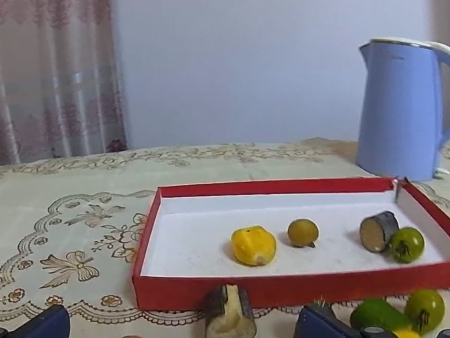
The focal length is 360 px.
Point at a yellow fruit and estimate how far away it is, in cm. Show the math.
Pixel: (253, 245)
Opposite edges: (230, 249), (277, 243)
Span in the image = √((277 − 230)² + (249 − 243)²) = 47 px
Physical span ≈ 4.4 cm
Depth = focal length × physical span / span in the image = 360 × 4.4 / 47 = 33.7 cm
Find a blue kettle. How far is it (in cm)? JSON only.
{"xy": [405, 110], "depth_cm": 47.5}
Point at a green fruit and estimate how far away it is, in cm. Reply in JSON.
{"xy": [406, 244], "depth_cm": 29.6}
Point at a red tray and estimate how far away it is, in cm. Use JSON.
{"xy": [304, 289], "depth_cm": 26.4}
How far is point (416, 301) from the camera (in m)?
0.22
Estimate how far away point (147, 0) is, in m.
1.19
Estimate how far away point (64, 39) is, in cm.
113.3
